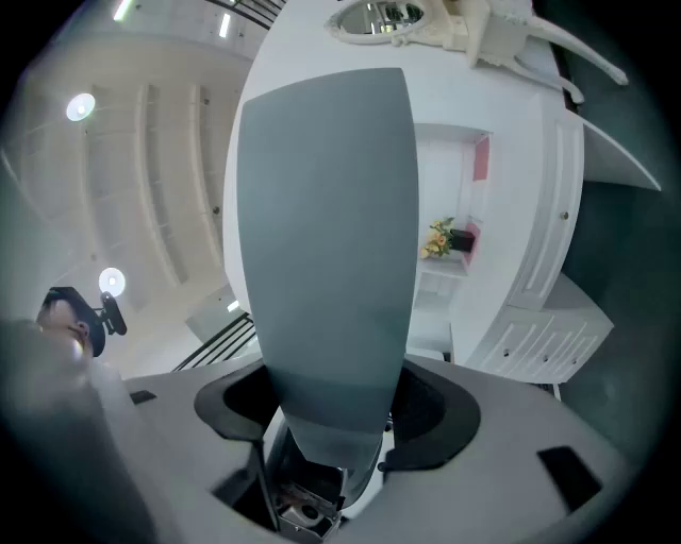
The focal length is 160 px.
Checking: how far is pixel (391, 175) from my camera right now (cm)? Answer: 5.6 cm.
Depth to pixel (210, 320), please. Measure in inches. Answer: 139.1 in.
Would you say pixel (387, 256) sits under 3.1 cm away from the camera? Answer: Nope.
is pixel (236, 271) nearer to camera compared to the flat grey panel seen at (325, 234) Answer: Nope.
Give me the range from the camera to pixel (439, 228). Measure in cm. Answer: 64.8 cm.
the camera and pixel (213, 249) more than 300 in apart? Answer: Nope.
